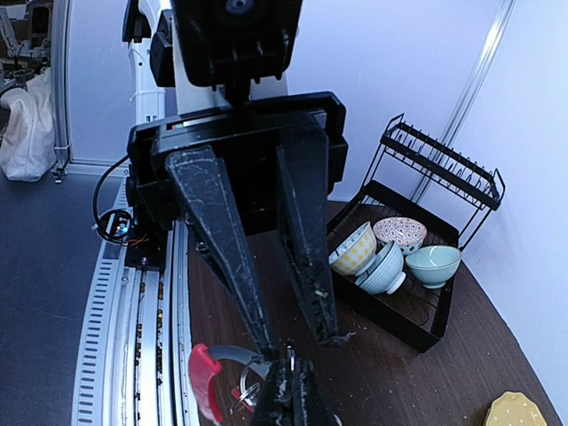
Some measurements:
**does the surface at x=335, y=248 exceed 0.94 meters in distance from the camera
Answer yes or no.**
No.

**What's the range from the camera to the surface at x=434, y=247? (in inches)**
Depth: 23.7 inches.

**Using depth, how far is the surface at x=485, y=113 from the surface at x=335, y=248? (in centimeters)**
It comes to 57.4 centimeters.

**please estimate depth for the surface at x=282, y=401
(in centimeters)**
Estimated at 6.8 centimeters.

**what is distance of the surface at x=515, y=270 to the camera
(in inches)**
It's 22.8 inches away.

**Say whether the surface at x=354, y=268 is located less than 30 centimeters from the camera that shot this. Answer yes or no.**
No.

